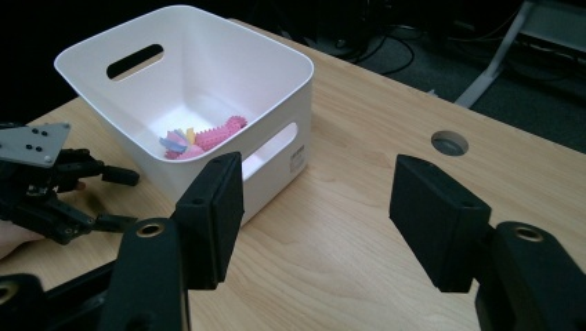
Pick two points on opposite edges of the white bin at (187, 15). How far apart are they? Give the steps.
Physical span ≈ 28.6 cm
Opposite edges: (135, 18), (287, 184)
Span in pixels = √((287 - 135)² + (184 - 18)²) = 225 px
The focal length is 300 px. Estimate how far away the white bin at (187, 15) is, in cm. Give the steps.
Distance = focal length · physical span / span in pixels = 300 · 28.6 / 225 = 38.1 cm
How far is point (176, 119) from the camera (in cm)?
47.1
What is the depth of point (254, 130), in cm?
25.3
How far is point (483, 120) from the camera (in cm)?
44.3
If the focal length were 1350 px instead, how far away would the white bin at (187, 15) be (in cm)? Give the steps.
Distance = focal length · physical span / span in pixels = 1350 · 28.6 / 225 = 171.6 cm
